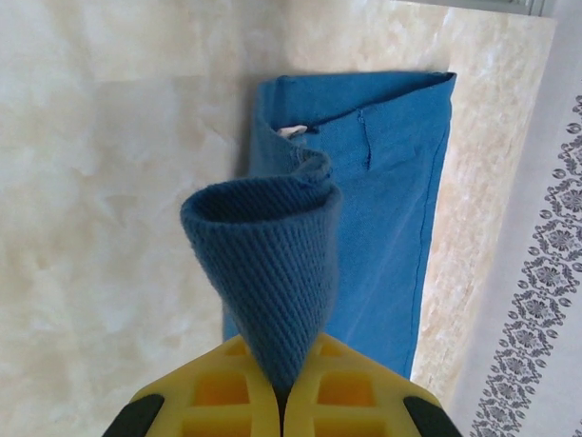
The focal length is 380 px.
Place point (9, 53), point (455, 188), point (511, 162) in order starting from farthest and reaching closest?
point (511, 162) → point (455, 188) → point (9, 53)

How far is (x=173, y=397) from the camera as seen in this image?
0.062 m

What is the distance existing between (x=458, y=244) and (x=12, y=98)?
0.469 metres

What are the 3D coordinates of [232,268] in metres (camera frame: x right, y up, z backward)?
(-0.010, -0.009, -0.063)

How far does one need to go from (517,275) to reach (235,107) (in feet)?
1.815

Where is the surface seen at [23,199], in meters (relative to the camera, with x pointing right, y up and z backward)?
(-0.117, 0.008, -0.159)

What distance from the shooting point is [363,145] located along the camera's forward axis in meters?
0.275

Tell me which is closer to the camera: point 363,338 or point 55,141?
point 55,141

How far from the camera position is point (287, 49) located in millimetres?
220

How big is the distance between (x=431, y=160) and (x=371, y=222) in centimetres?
9.1

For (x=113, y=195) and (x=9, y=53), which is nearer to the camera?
(x=9, y=53)

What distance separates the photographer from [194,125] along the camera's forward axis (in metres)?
0.198

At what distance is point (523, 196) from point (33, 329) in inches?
23.14

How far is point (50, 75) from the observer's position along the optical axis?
0.150 meters

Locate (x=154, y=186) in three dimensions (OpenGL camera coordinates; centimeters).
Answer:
(-7.2, 1.7, -19.6)

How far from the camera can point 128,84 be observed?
0.171 meters

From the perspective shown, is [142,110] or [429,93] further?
[429,93]

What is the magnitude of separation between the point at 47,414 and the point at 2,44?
18.5cm

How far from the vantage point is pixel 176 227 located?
0.694 ft

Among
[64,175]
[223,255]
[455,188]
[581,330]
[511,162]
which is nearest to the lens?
[223,255]

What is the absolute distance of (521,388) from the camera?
0.631 meters

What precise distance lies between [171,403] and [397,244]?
317 millimetres

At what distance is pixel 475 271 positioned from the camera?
54.8 centimetres
